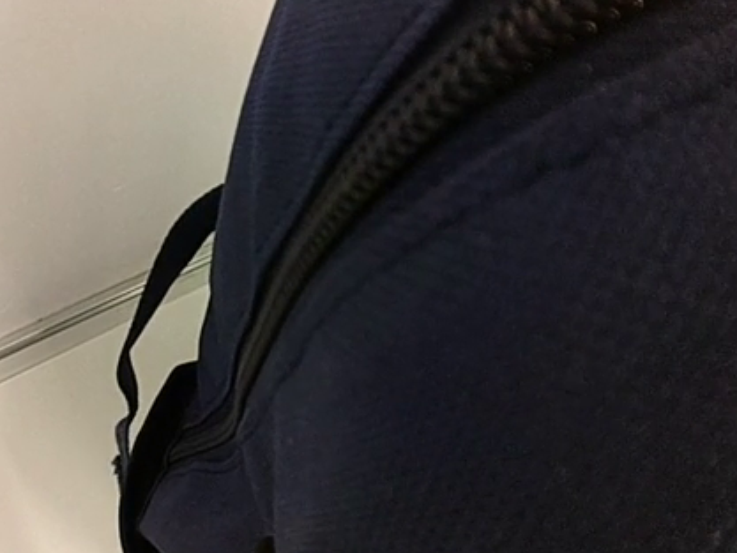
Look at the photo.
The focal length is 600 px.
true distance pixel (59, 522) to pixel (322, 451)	0.368 metres
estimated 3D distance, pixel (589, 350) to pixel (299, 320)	0.037 metres
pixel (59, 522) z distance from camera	0.343 metres
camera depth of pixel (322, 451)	0.069 metres
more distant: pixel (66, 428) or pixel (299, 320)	pixel (66, 428)
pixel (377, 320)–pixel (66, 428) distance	0.400 metres
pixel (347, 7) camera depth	0.064 metres
